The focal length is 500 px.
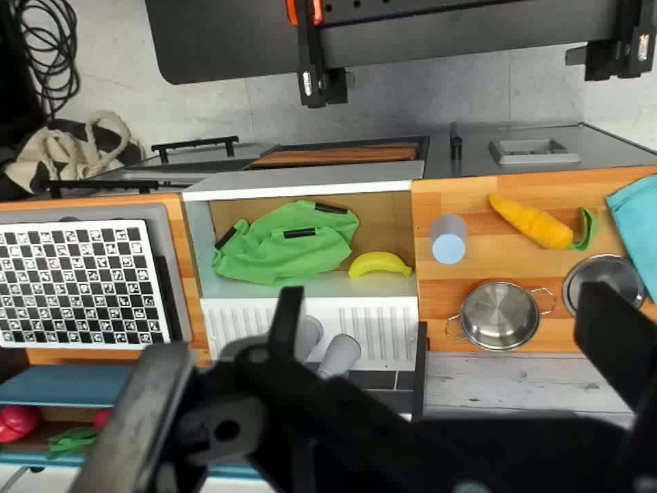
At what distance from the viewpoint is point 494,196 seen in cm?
61.5

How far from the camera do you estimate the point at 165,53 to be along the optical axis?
1.702 feet

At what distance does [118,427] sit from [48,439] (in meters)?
0.737

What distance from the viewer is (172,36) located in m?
0.512

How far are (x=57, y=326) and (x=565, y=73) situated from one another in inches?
42.63

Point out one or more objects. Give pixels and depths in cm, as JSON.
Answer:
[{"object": "sink", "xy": [311, 178], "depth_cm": 75.2}, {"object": "banana", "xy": [378, 264], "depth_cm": 77.7}, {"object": "yellow toy carrot", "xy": [532, 222], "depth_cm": 58.2}, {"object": "metal pot", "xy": [499, 316], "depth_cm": 66.6}, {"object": "green cloth", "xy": [287, 246], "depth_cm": 78.8}]

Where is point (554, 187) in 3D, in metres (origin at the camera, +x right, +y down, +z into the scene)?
(0.276, -0.073, 0.599)

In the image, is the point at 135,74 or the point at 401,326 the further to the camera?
the point at 135,74

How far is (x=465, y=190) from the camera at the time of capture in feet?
2.045

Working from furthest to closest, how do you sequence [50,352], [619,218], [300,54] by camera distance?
[50,352], [619,218], [300,54]

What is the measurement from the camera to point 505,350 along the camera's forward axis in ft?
2.158

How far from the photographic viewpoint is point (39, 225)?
75.8 cm

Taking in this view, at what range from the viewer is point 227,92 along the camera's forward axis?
1273 mm

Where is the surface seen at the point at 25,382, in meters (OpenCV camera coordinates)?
(-0.460, 0.207, 0.795)

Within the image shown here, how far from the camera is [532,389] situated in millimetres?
614

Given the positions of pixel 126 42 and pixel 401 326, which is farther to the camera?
pixel 126 42

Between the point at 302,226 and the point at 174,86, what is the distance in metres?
0.738

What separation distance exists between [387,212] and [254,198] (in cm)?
20.8
